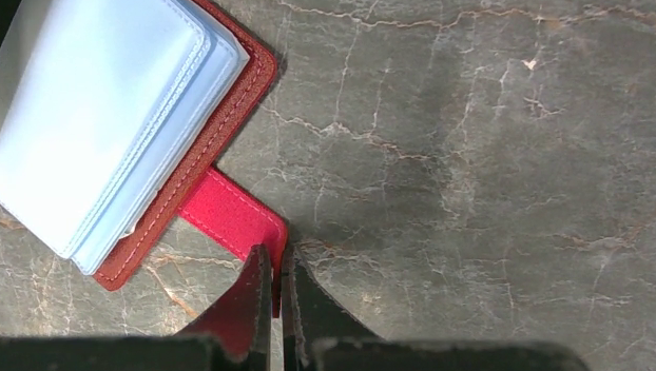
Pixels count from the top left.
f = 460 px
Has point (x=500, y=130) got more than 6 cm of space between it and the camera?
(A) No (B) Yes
B
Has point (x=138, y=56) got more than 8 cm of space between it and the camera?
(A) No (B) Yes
B
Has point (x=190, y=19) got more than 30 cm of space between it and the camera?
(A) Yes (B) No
B
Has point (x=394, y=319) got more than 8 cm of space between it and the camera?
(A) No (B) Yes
B
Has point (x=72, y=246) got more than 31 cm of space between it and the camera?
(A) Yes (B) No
B
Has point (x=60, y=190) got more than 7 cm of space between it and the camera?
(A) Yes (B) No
A
